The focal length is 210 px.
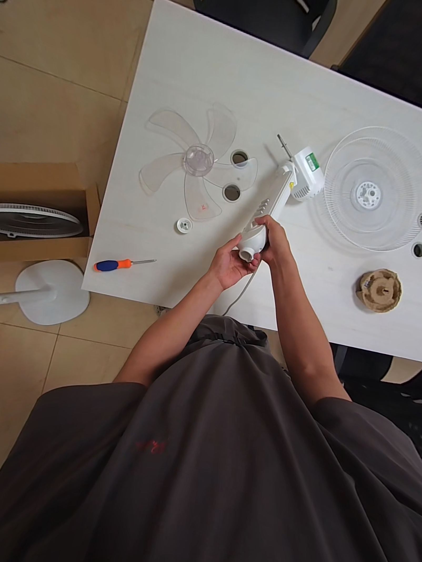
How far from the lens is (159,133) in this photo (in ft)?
2.22

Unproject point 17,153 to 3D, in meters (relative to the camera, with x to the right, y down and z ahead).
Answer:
(-1.284, -0.846, 1.368)

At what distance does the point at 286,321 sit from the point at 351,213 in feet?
2.00

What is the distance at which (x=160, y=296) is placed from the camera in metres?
0.69

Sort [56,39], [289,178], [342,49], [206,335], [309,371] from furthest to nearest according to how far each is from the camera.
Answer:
[56,39], [342,49], [289,178], [206,335], [309,371]

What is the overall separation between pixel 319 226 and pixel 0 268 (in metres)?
1.91

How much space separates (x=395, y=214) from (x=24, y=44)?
7.356 feet

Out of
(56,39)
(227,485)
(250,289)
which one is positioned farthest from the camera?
(56,39)

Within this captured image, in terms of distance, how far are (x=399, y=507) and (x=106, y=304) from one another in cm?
136.3

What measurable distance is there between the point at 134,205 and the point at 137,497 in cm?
67.6

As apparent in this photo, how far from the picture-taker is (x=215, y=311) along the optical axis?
0.72m

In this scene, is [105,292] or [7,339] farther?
[7,339]

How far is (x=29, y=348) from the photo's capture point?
1318 millimetres

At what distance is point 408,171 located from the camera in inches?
31.07

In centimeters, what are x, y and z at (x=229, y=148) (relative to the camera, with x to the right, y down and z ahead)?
(6.3, -46.0, 71.7)

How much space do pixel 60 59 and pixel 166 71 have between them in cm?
130.5

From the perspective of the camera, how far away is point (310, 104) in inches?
28.54

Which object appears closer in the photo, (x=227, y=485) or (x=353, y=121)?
(x=227, y=485)

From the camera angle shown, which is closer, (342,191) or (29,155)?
(342,191)

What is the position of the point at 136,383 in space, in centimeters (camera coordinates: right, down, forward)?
(-12.1, 16.7, 33.8)

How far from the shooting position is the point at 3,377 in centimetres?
128.4

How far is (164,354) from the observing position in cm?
40.4

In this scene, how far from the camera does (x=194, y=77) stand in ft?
2.26
